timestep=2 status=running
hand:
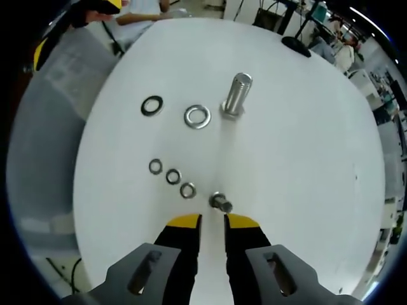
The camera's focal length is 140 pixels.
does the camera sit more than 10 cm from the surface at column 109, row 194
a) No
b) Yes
b
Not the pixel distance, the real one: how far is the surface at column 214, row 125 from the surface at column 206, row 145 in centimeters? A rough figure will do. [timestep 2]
3 cm
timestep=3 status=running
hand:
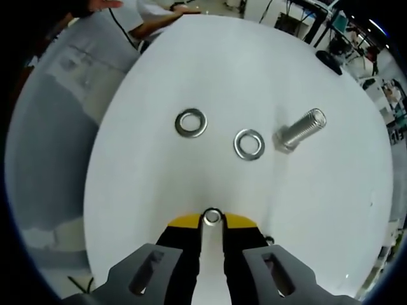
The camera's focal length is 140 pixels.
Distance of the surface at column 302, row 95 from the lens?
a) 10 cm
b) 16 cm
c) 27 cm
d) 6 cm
b
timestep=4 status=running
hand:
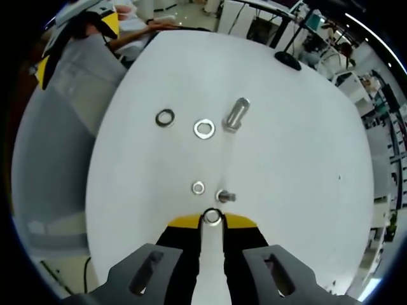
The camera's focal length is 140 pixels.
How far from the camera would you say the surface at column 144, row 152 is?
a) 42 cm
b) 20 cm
b
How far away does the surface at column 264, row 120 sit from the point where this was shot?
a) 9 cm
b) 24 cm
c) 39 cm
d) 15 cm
b
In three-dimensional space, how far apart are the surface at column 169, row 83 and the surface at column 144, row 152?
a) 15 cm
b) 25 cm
a
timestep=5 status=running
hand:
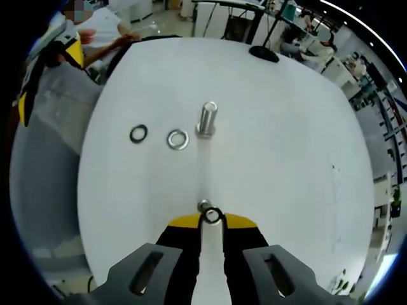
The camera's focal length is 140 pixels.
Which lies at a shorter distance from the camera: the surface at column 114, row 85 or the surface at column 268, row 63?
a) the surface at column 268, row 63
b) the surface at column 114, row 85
b
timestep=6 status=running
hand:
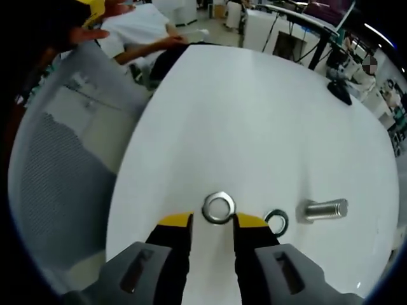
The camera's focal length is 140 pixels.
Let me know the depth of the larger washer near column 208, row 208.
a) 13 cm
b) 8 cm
a
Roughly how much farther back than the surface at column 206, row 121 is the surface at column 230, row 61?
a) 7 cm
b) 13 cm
a
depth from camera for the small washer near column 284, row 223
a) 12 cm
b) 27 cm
a
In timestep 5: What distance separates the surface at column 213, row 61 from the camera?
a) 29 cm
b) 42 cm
a
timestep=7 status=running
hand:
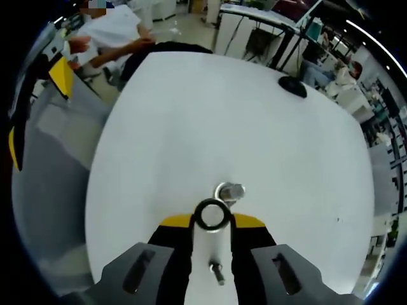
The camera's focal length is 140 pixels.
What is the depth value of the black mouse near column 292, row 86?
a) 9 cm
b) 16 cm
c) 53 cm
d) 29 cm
d
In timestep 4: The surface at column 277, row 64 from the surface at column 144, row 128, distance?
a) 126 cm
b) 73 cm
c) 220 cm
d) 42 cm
d
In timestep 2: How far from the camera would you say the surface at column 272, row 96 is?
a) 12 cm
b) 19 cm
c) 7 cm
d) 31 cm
b
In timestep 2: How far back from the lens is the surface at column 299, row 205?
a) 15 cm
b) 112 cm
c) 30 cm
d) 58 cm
a
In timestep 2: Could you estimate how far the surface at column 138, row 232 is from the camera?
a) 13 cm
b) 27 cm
a
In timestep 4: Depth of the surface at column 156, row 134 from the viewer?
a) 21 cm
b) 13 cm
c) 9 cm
a
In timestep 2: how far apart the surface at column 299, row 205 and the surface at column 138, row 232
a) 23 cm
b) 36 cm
a
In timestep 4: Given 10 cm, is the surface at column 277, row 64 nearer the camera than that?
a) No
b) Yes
a
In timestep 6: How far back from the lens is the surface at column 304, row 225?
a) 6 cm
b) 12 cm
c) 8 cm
b
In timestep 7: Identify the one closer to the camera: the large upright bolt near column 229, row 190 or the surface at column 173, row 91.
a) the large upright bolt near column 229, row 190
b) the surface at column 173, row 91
a
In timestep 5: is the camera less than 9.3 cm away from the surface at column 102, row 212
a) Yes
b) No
b
